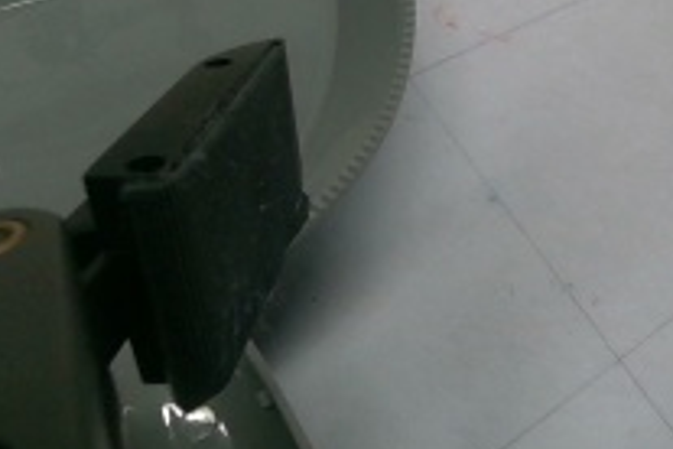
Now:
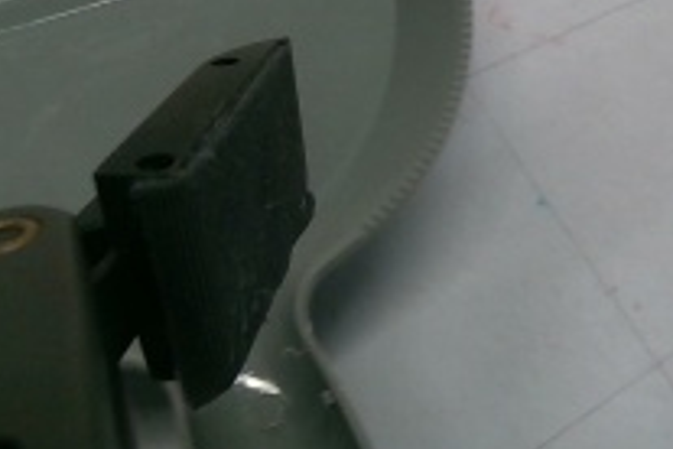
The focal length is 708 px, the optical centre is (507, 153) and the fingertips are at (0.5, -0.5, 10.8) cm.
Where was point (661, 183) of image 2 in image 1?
[614, 177]
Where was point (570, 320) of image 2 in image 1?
[526, 318]
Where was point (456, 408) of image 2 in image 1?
[408, 413]
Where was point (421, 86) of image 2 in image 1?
[363, 83]
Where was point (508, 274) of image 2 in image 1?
[460, 273]
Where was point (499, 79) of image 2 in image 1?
[445, 77]
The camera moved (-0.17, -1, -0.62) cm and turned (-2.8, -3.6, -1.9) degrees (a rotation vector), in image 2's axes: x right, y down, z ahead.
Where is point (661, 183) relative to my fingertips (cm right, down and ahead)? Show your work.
In image 1: (614, 177)
Lens distortion: small
Without the rotation = (614, 177) rotated by (2.8, 3.6, 1.9) degrees = (660, 147)
Disparity in y = 147 − 183 = -36 px
Pixels from centre = 147 − 153 = -6 px
Depth = (focal length × move down − pixels from centre × move ahead) / disparity = (708 × (-1) − (-6) × (-0.62)) / (-36) = (-708 − 3.72) / (-36) = -711.72 / (-36) = 19.8 cm
Right of the camera = (x − centre x) × depth / focal length = (661 − 507) × 19.8 / 708 = 4.3 cm
Down from the camera = (y − centre y) × depth / focal length = (183 − 153) × 19.8 / 708 = 0.8 cm
From the fingertips = (right, down, depth) − fingertips = (4.3, 0.8, 19.8) − (0.5, -0.5, 10.8) = (3.8, 1.3, 9.0) cm
Between the fingers? no
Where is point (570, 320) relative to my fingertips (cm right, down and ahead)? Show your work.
In image 1: (526, 318)
Lens distortion: small
Without the rotation = (526, 318) rotated by (2.8, 3.6, 1.9) degrees = (565, 284)
Disparity in y = 284 − 320 = -36 px
Pixels from centre = 284 − 153 = 131 px
Depth = (focal length × move down − pixels from centre × move ahead) / disparity = (708 × (-1) − 131 × (-0.62)) / (-36) = (-708 − (-81.22)) / (-36) = -626.78 / (-36) = 17.4 cm
Right of the camera = (x − centre x) × depth / focal length = (570 − 507) × 17.4 / 708 = 1.5 cm
Down from the camera = (y − centre y) × depth / focal length = (320 − 153) × 17.4 / 708 = 4.1 cm
From the fingertips = (right, down, depth) − fingertips = (1.5, 4.1, 17.4) − (0.5, -0.5, 10.8) = (1.0, 4.6, 6.6) cm
Between the fingers? no
